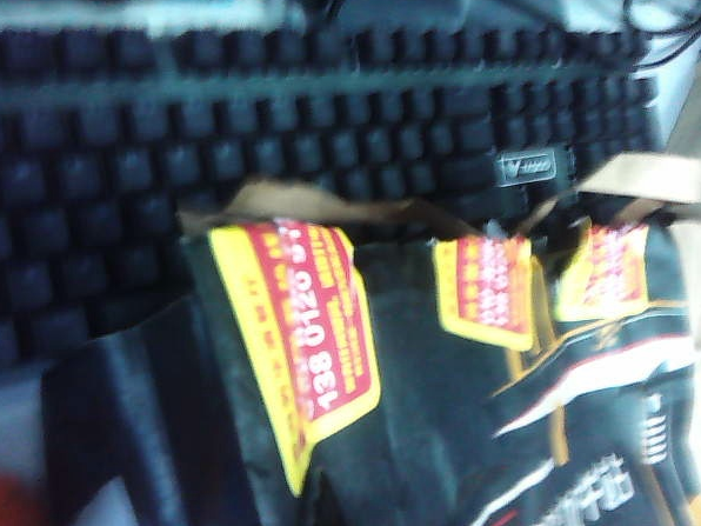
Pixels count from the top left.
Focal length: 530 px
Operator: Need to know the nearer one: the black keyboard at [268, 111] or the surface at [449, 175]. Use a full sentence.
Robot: Between the black keyboard at [268, 111] and the surface at [449, 175], the lens is nearest to the black keyboard at [268, 111].
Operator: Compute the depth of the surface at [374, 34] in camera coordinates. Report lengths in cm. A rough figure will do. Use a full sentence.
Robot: From the viewpoint of this photo, the surface at [374, 34] is 27 cm away.
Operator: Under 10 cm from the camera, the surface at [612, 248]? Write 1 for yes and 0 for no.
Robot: 0
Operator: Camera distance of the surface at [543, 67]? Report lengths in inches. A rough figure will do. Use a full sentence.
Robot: The surface at [543, 67] is at a depth of 13 in.
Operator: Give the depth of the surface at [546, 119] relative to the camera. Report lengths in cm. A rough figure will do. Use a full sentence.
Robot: The distance from the camera to the surface at [546, 119] is 32 cm.
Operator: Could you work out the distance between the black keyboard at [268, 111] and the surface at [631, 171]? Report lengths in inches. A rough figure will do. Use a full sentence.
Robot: Measured in 3D, the distance from the black keyboard at [268, 111] to the surface at [631, 171] is 6 in.
